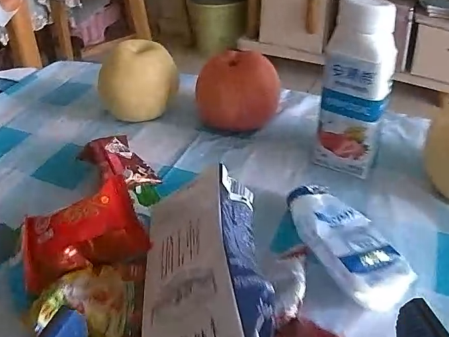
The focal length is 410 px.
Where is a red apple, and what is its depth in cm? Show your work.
Location: (237, 87)
Edges: (195, 87), (280, 94)
Span in pixels = √((280 - 195)² + (94 - 87)²) = 85 px
True span ≈ 7.5 cm
Distance from the camera = focal length × true span / span in pixels = 410 × 7.5 / 85 = 36.2 cm
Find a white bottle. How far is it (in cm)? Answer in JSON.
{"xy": [366, 266], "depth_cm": 21.7}
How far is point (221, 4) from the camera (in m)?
1.44
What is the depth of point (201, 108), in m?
0.36
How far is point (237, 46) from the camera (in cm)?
155.4
